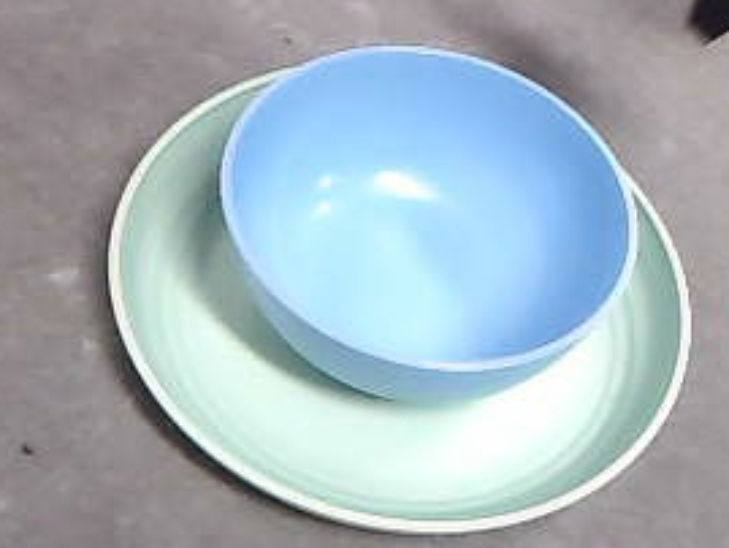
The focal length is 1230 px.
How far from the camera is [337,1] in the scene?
1.779ft

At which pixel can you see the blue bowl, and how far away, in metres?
(424, 223), 0.460 metres

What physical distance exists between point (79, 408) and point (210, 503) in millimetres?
53

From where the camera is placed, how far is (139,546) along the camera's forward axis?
0.372 m

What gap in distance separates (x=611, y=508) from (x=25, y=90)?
268 millimetres

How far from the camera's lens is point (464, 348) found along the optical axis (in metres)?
0.426

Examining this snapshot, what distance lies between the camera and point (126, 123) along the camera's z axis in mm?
481

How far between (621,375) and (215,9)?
0.229 meters

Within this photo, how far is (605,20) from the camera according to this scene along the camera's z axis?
0.562m

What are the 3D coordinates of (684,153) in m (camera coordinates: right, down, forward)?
(0.134, -0.051, 0.517)

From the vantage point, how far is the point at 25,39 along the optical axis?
49.9 centimetres

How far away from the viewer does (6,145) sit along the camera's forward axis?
0.465 meters

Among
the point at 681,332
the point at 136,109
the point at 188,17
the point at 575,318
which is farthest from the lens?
the point at 188,17

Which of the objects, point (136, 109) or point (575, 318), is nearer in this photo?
point (575, 318)

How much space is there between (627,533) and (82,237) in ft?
0.707

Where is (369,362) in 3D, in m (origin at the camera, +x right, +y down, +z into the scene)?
(0.002, 0.027, 0.370)

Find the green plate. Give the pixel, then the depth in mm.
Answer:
[367,467], 395 mm

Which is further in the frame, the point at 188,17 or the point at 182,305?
the point at 188,17

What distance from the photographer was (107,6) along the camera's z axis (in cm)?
51.8
